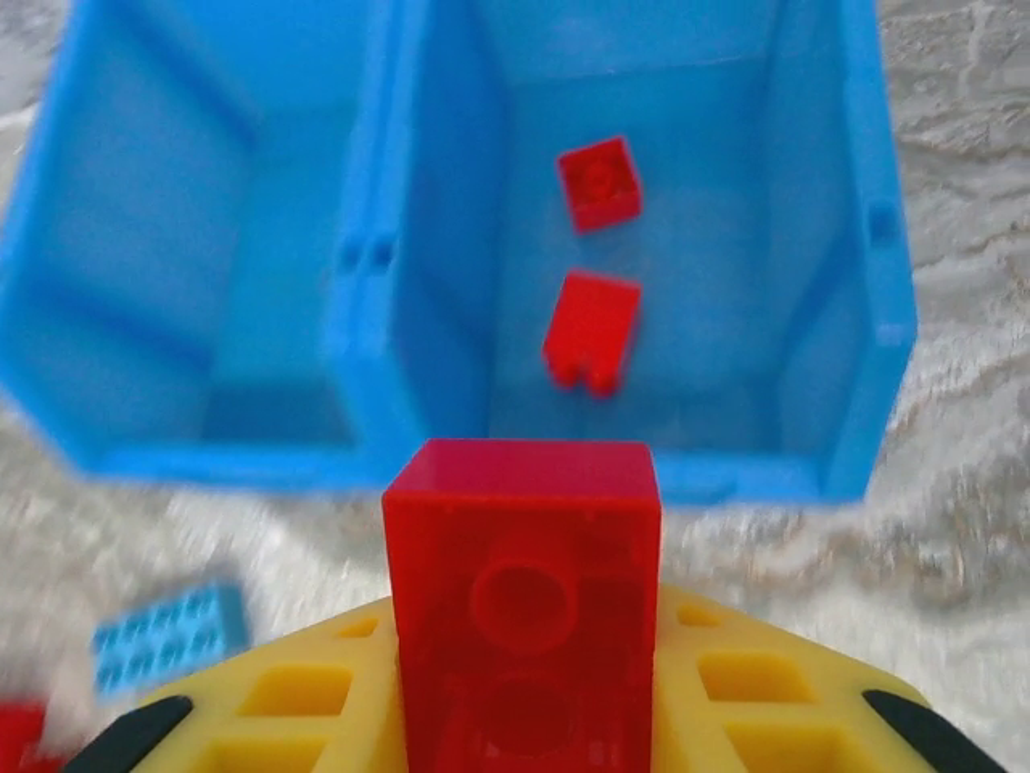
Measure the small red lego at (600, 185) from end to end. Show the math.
True size ≈ 3.6 cm
Endpoints: (589, 147), (612, 224)
Apparent size = √((612 − 589)² + (224 − 147)²) = 80 px
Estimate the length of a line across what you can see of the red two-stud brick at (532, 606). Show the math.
True size ≈ 2.8 cm
Endpoints: (395, 606), (655, 606)
Apparent size = 655 − 395 = 260 px
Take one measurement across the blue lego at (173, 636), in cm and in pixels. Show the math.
True size ≈ 6.7 cm
Endpoints: (95, 666), (243, 611)
Apparent size = √((243 − 95)² + (666 − 611)²) = 158 px
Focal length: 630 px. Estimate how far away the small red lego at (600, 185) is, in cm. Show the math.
Depth = focal length × true size / apparent size = 630 × 3.6 / 80 = 28.4 cm
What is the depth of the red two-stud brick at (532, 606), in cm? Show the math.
Depth = focal length × true size / apparent size = 630 × 2.8 / 260 = 6.8 cm
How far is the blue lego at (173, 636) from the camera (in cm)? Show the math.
Depth = focal length × true size / apparent size = 630 × 6.7 / 158 = 26.7 cm
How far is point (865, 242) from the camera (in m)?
0.164
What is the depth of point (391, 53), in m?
0.217
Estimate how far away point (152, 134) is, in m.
0.292
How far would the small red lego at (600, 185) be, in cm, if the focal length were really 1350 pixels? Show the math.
Depth = focal length × true size / apparent size = 1350 × 3.6 / 80 = 60.8 cm
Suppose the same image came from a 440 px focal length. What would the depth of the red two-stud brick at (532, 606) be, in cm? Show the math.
Depth = focal length × true size / apparent size = 440 × 2.8 / 260 = 4.7 cm
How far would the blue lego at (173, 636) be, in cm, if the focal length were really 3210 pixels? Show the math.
Depth = focal length × true size / apparent size = 3210 × 6.7 / 158 = 136.1 cm
